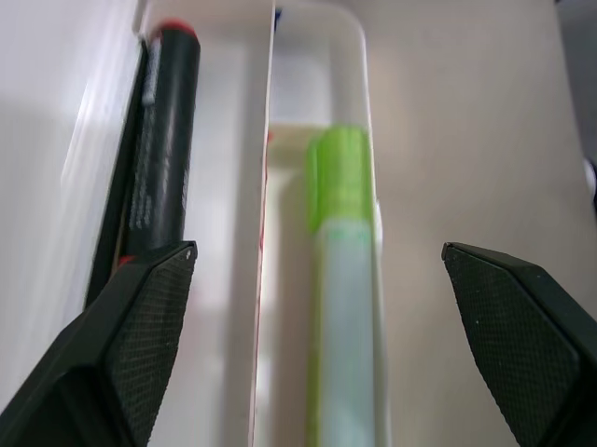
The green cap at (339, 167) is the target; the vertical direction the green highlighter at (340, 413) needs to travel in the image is up.
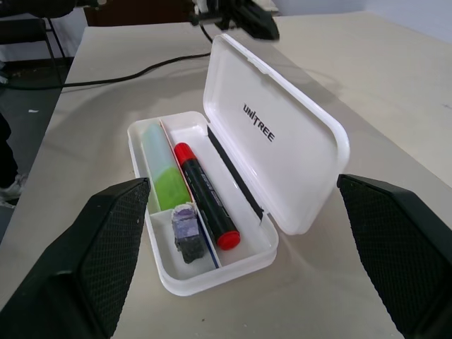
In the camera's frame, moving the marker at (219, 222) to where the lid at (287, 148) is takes 2 inches right, 2 inches up and 1 inch back.
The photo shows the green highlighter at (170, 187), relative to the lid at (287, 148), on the left.
